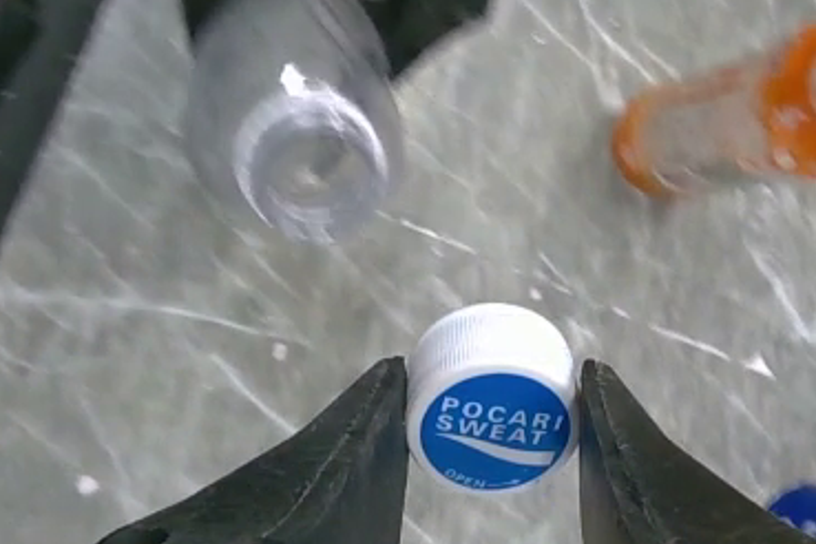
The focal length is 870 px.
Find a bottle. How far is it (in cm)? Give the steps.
Position in the image: (808, 109)
Edges: (788, 43), (802, 175)
Span in pixels = √((802 - 788)² + (175 - 43)²) = 133 px
Physical span ≈ 5.5 cm
Distance = focal length × physical span / span in pixels = 870 × 5.5 / 133 = 36.0 cm
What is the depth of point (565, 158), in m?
0.498
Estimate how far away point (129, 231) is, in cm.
41.2
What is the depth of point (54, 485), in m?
0.401
